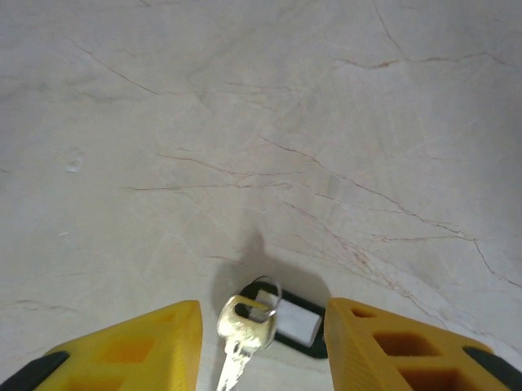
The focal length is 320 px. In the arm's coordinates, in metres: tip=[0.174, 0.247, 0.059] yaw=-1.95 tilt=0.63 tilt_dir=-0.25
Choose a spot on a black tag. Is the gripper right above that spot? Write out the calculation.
Black tag: pixel (300, 327)
Going straight down, the gripper lands at: (272, 294)
Offset right in the picture ≈ 0.011 m
Offset up in the picture ≈ -0.014 m
Picture right, in the arm's axes = (cos(yaw), sin(yaw)) = (cos(-1.95), sin(-1.95)) = (-0.370, -0.929)
Picture up, in the arm's axes = (-sin(yaw), cos(yaw)) = (0.929, -0.370)
Move = offset right × picture right + offset up × picture up = 0.011 × (-0.370, -0.929) + (-0.014) × (0.929, -0.370) = (-0.017, -0.005) m
Target = tip + move = (0.174, 0.247) + (-0.017, -0.005) = (0.157, 0.242) m
Length of the move = √((-0.017)² + (-0.005)²) = 0.018 m
Lined up (within 0.02 m)? 0.018 < 0.02, so yes
